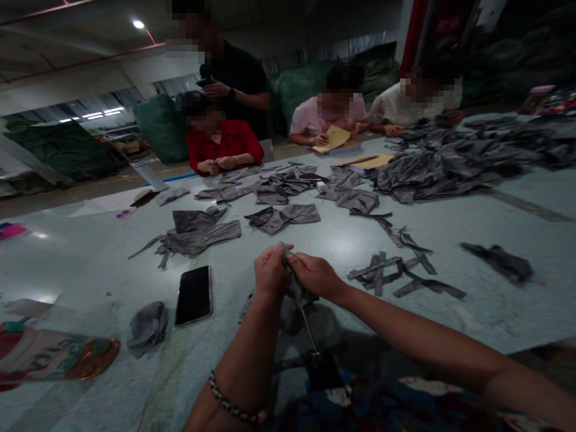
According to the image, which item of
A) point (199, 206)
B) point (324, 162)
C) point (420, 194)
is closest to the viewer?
point (420, 194)

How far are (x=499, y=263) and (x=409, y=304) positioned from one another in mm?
221

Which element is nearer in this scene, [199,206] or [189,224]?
[189,224]

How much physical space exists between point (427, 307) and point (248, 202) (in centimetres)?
68.5

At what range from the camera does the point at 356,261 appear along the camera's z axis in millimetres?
453

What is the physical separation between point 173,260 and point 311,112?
4.213 feet

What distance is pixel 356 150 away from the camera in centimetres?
108.4

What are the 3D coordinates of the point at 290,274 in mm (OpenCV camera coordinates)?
(5, 130, 312)

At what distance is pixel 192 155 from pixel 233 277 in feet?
3.565

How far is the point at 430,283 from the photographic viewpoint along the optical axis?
0.377 meters

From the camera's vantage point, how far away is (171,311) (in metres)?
0.427

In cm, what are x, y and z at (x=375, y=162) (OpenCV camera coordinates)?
(40.8, -32.9, 84.8)

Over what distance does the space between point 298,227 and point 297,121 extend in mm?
1068

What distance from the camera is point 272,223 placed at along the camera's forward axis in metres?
0.618

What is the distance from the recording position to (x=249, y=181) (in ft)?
3.176

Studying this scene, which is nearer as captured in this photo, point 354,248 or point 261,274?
point 261,274

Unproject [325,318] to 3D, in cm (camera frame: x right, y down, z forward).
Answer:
(7.3, 26.0, 36.4)

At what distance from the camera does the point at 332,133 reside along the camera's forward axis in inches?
41.55

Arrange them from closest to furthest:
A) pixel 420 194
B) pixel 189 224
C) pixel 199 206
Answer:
pixel 420 194
pixel 189 224
pixel 199 206

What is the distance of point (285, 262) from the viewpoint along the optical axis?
1.055 ft

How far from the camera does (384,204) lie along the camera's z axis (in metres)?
0.611

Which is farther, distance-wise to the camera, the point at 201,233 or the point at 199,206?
the point at 199,206

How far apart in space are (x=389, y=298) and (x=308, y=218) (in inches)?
13.82
